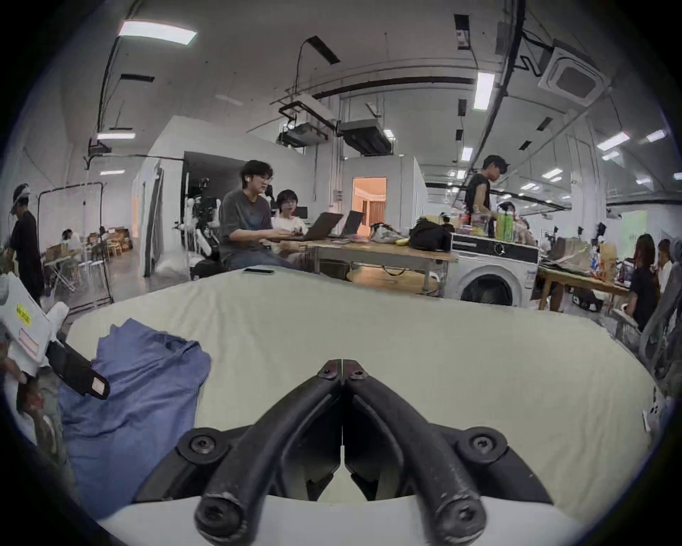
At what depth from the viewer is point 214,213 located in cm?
258.3

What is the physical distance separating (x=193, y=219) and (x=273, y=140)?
4052 millimetres

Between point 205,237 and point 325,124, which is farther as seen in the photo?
point 325,124

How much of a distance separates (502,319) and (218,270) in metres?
2.81

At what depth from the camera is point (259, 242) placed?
1506 mm

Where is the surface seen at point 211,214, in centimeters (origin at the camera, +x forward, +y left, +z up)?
(250.8, 191.3, 86.6)

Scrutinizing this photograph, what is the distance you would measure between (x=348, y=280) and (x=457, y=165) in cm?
806.4

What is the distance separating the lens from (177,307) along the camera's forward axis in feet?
1.69

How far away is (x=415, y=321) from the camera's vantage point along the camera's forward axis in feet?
1.92

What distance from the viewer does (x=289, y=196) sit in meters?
1.86

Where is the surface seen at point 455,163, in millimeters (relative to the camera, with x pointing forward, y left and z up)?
(6500, -4603, 4412)

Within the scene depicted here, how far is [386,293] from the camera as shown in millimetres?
862

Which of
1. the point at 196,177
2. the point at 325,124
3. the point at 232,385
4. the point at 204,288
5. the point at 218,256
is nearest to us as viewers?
the point at 232,385

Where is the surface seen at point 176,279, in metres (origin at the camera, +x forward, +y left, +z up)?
(2.468, 2.559, -0.097)

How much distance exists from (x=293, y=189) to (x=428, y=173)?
17.536ft

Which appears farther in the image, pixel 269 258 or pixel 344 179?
pixel 344 179

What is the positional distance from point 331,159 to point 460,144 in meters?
5.43

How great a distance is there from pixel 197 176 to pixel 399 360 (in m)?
4.54

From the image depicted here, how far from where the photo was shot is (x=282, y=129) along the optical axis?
4733mm

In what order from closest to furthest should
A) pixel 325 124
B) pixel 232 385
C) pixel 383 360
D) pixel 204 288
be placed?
pixel 232 385, pixel 383 360, pixel 204 288, pixel 325 124

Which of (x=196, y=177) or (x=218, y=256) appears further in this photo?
(x=196, y=177)

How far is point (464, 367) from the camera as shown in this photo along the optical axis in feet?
1.16

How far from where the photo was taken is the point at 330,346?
17.17 inches
